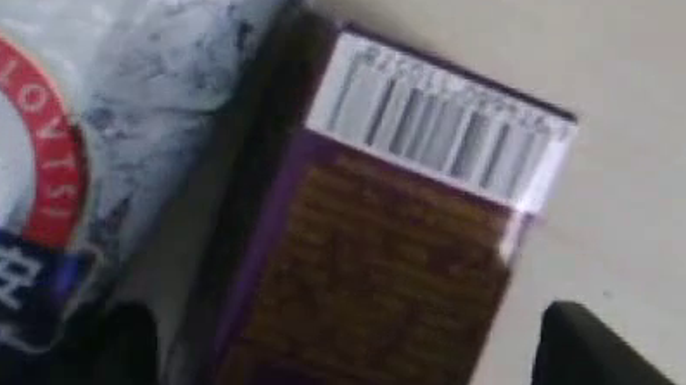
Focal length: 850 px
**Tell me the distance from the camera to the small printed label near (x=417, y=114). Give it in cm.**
The camera is 9.0 centimeters from the small printed label near (x=417, y=114).

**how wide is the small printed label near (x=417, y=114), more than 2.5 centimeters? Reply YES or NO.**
NO.

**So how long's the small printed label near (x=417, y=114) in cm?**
I make the small printed label near (x=417, y=114) about 2.7 centimeters.

